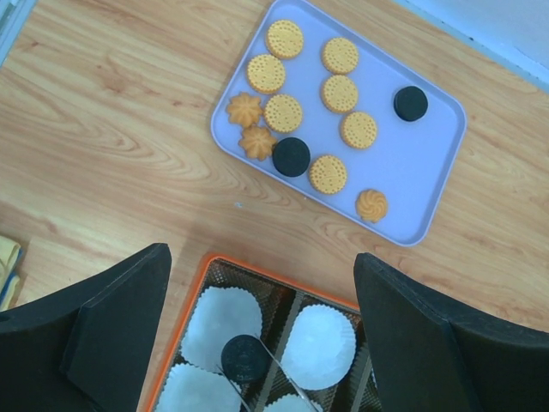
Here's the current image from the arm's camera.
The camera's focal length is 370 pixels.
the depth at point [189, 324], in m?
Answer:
0.390m
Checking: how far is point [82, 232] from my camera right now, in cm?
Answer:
38.3cm
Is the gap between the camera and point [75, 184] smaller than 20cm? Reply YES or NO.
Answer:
NO
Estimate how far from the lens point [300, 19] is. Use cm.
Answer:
47.1cm
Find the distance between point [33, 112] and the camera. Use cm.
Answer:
38.0cm
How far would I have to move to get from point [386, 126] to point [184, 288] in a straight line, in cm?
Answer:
32.7cm
